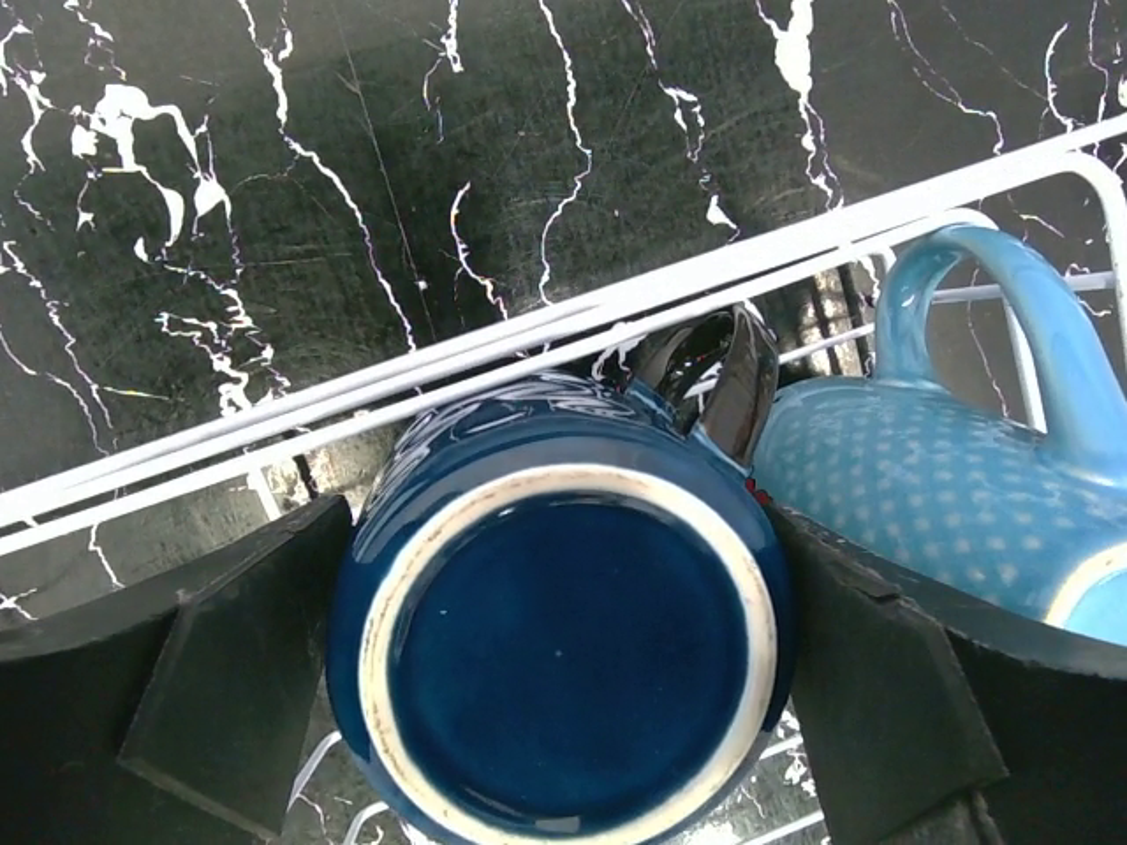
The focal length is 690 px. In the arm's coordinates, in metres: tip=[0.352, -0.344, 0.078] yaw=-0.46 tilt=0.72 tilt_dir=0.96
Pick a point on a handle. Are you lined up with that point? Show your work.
Handle: pixel (1085, 409)
Where the gripper would land if lowered vertically: (557, 518)
Offset right in the image ≈ 0.091 m
Offset up in the image ≈ 0.027 m
Image right, in the arm's axes = (cos(yaw), sin(yaw)) = (cos(-0.46), sin(-0.46)) = (0.896, -0.444)
Image up, in the arm's axes = (-sin(yaw), cos(yaw)) = (0.444, 0.896)
Move = offset right × image right + offset up × image up = 0.091 × (0.896, -0.444) + 0.027 × (0.444, 0.896) = (0.094, -0.016) m
Goal = tip + move = (0.352, -0.344) + (0.094, -0.016) = (0.446, -0.360) m
Length of the move = √(0.094² + (-0.016)²) = 0.095 m
Lined up (within 0.02 m)? 0.095 ≥ 0.02, so no
